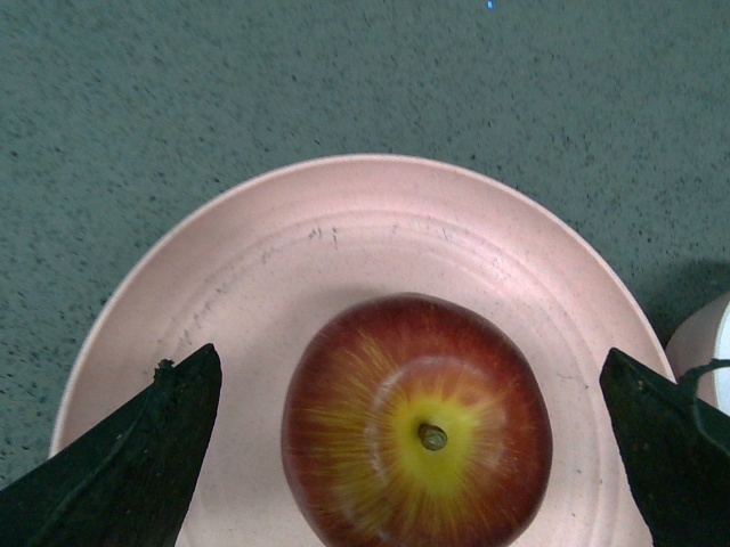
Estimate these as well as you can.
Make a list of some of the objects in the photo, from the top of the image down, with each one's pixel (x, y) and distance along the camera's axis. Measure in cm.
pink plate: [257, 270]; 18.6 cm
white cup: [705, 336]; 17.8 cm
red apple: [411, 419]; 11.1 cm

